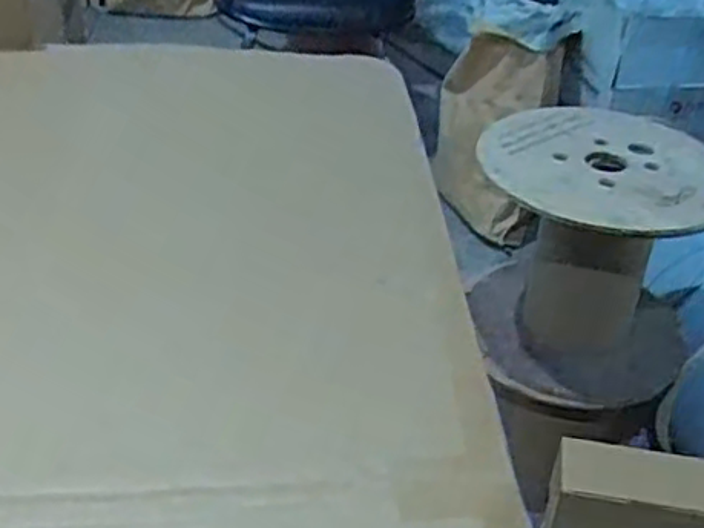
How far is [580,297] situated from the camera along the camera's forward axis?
130.8 centimetres

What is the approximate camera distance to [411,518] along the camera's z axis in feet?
1.53

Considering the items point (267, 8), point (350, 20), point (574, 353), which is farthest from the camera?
point (350, 20)

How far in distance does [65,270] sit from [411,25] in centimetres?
207.7

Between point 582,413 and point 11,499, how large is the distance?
896mm

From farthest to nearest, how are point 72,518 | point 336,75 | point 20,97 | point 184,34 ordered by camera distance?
point 184,34
point 336,75
point 20,97
point 72,518

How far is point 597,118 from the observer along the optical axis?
124.2 cm

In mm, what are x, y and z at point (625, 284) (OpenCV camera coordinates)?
(410, 31, 1299)

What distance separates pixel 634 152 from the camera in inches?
46.80

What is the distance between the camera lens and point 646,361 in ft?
4.15

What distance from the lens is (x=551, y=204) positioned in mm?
1076

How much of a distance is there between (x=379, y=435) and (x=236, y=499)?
0.314ft

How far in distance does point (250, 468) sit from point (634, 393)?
2.898 ft

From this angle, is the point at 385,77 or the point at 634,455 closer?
the point at 385,77

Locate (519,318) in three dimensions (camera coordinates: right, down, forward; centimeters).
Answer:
(25.5, 8.3, 132.6)

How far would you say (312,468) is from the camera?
0.50m

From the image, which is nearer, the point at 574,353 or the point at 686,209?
the point at 686,209

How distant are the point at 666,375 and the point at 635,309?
0.13m

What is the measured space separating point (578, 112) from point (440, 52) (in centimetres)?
160.8

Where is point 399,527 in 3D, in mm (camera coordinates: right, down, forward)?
(25, 139, 463)

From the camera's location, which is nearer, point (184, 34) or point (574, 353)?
point (574, 353)

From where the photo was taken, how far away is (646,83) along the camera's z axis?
1.85 m

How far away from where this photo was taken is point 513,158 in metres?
1.14
